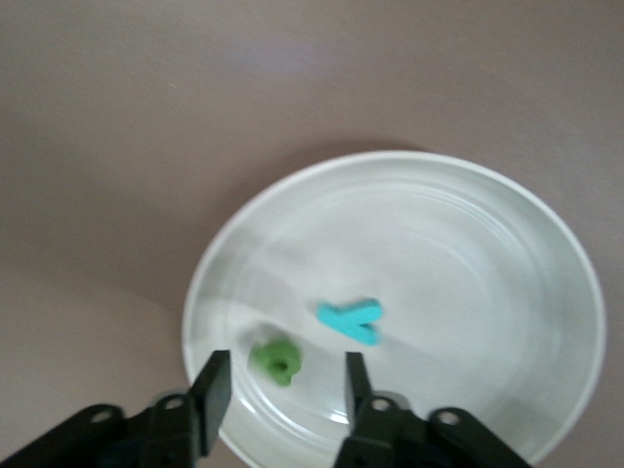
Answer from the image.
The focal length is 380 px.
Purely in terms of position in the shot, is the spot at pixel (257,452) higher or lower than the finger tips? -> Lower
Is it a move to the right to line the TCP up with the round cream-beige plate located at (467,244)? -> Yes
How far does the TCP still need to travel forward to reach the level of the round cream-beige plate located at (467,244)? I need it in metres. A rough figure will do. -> 0.02 metres
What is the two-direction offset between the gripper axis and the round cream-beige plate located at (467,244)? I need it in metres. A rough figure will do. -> Right by 0.08 metres and up by 0.05 metres
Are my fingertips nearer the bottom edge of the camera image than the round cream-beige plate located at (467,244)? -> Yes
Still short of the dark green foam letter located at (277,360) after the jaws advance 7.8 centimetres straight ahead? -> No
